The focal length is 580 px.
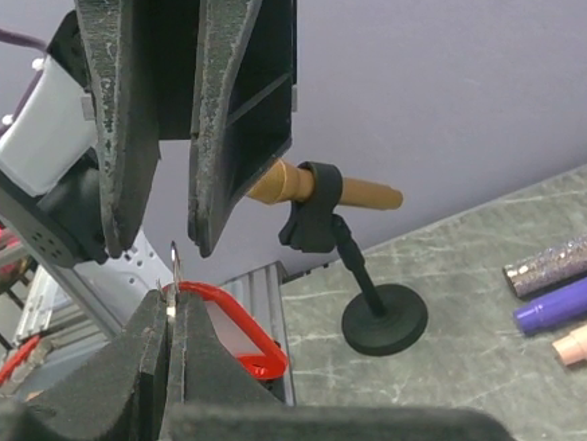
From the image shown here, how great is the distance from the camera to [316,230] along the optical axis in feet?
2.145

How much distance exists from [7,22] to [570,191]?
0.762m

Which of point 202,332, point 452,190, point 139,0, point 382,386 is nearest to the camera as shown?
point 202,332

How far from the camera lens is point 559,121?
861mm

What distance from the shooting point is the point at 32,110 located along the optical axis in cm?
39.8

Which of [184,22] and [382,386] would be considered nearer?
[184,22]

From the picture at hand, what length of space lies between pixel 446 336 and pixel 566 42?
0.401 meters

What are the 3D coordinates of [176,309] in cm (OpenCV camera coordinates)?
(-2.5, 1.9, 12.3)

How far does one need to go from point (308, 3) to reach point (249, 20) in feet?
1.987

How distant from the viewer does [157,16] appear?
18.7cm

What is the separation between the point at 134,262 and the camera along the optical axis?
1.816 ft

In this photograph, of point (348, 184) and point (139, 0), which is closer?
point (139, 0)

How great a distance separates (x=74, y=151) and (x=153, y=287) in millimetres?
189

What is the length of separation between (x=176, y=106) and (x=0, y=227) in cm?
148.0

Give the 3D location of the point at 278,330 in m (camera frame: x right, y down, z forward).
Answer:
(-0.024, 0.158, 0.847)

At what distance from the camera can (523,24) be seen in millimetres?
778

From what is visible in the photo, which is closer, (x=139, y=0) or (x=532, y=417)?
(x=139, y=0)

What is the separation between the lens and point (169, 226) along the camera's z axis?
2.922 feet

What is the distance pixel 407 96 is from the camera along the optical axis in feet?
2.658

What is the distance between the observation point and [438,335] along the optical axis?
0.742 m

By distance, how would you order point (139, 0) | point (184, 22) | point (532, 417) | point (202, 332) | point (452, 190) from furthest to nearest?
1. point (452, 190)
2. point (532, 417)
3. point (184, 22)
4. point (139, 0)
5. point (202, 332)

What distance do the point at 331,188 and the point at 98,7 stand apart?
19.58 inches

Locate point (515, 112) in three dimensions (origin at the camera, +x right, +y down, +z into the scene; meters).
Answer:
(0.293, -0.145, 0.845)
